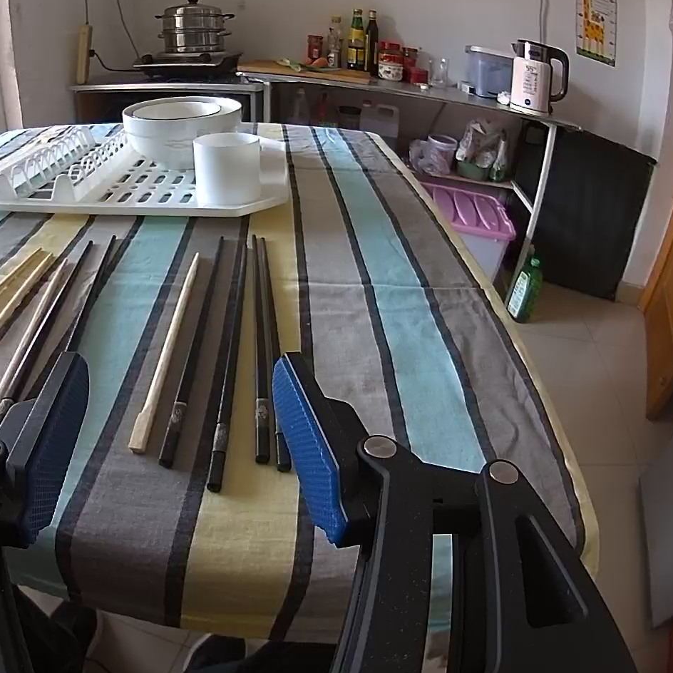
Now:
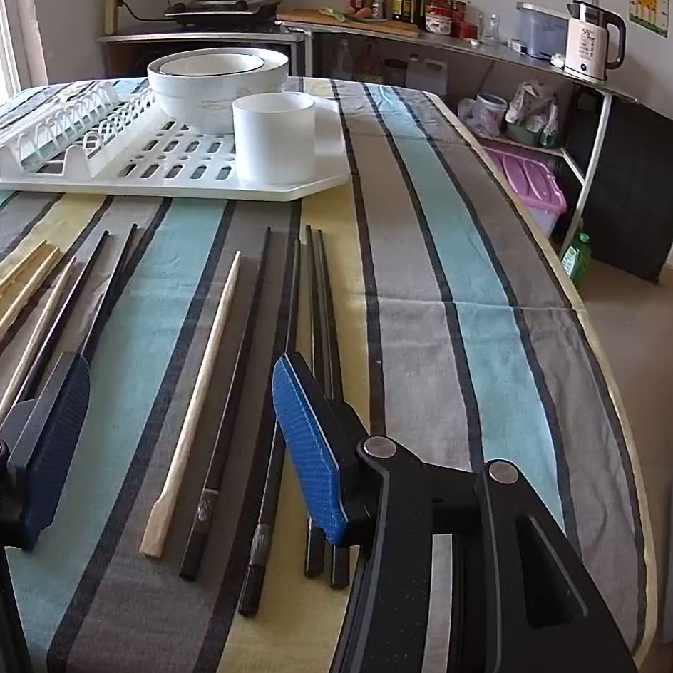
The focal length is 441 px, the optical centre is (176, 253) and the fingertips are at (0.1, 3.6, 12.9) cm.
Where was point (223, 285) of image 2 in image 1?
[185, 276]
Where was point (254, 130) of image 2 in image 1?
[210, 161]
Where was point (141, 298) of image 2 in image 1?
[121, 285]
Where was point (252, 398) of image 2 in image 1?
[210, 347]
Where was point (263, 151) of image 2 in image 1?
[217, 178]
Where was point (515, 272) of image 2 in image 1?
[429, 264]
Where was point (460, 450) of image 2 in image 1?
[375, 381]
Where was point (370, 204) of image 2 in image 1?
[306, 219]
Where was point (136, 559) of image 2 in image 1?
[125, 454]
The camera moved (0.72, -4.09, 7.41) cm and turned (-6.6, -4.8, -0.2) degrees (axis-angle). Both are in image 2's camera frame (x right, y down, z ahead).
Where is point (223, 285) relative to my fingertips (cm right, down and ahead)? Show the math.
Match in image 1: (185, 276)
Lens distortion: small
With the camera's turn undone = (185, 276) rotated by (6.6, 4.8, 0.2) degrees = (222, 225)
Disparity in y = 225 − 285 = -60 px
Pixels from centre = 225 − 253 = -28 px
Depth = (focal length × move down − pixels from centre × move ahead) / disparity = (441 × (-4.09) − (-28) × 7.41) / (-60) = (-1803.69 − (-207.48)) / (-60) = -1596.21 / (-60) = 26.6 cm
Right of the camera = (x − centre x) × depth / focal length = (223 − 176) × 26.6 / 441 = 2.8 cm
Down from the camera = (y − centre y) × depth / focal length = (285 − 253) × 26.6 / 441 = 1.9 cm
From the fingertips = (right, down, depth) − fingertips = (2.8, 1.9, 26.6) − (0.1, 3.6, 12.9) = (2.7, -1.7, 13.7) cm
Between the fingers? no
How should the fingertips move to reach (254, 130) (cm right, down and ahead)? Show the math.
Match in image 1: (210, 161)
Lens distortion: too large to triangulate
Depth by eye ≈ 32.2 cm
Right of the camera ≈ 5.9 cm
Down from the camera ≈ -9.3 cm
From the fingertips = (right, down, depth) − fingertips = (5.9, -9.3, 32.2) − (0.1, 3.6, 12.9) = (5.8, -12.9, 19.3) cm
Between the fingers? no
